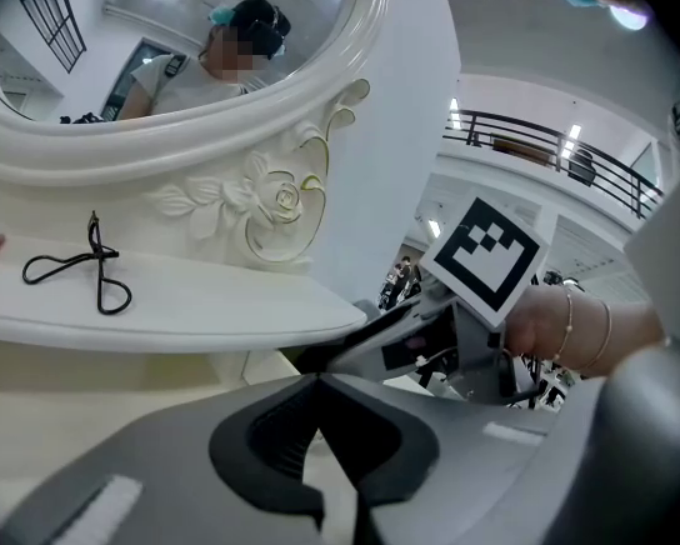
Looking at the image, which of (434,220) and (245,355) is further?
(434,220)

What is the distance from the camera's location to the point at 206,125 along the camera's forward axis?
0.383ft

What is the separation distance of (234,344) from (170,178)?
0.159 metres

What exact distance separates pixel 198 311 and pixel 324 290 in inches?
7.89

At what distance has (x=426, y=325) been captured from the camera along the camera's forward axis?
4.90 inches

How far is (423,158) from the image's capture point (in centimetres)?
57.6

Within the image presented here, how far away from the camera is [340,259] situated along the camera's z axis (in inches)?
17.36

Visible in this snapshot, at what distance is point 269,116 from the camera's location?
0.154 metres

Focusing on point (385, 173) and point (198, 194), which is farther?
point (385, 173)

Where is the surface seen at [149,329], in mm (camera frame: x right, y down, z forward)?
(-100, 29, 68)

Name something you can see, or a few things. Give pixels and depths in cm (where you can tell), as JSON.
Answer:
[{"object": "carved rose", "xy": [278, 196], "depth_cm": 19.6}, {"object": "curler", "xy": [95, 254]}]

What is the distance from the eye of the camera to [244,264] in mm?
220

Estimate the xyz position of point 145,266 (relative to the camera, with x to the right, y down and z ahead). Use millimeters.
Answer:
(-162, -7, 111)

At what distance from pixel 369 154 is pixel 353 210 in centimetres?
12.4

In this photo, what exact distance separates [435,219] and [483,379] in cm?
454.0

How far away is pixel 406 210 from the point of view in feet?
2.081

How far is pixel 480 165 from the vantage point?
223.7 centimetres

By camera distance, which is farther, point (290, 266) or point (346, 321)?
point (290, 266)
